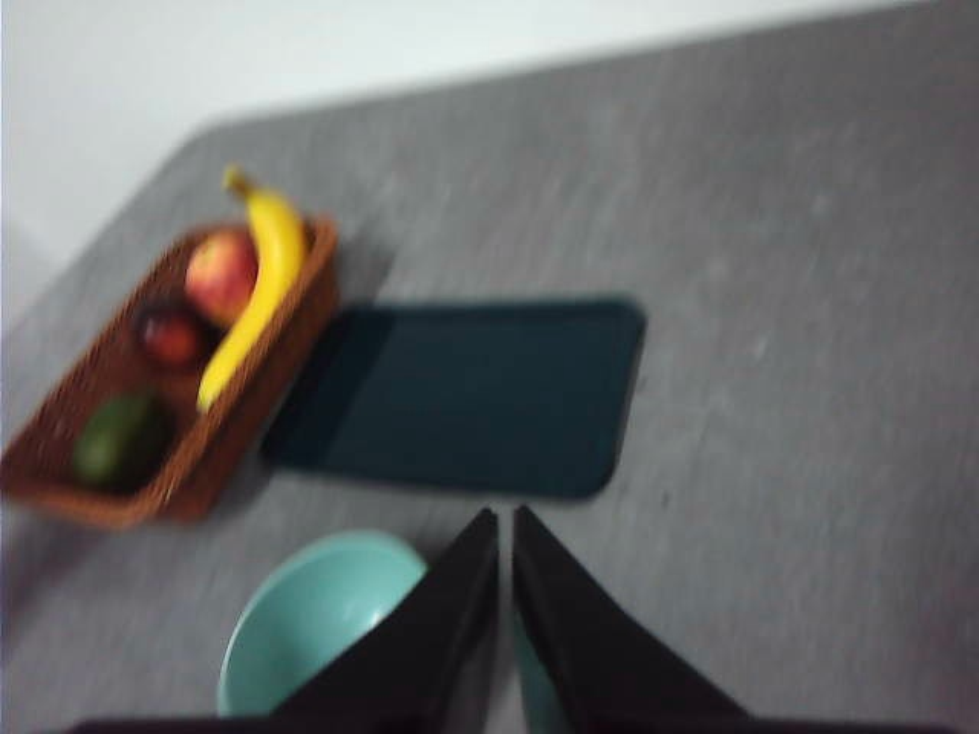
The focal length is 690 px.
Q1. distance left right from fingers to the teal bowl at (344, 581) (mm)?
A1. That's 88 millimetres left.

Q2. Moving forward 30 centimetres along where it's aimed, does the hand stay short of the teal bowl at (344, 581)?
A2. no

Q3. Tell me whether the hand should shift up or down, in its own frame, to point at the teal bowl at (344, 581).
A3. You'd move down.

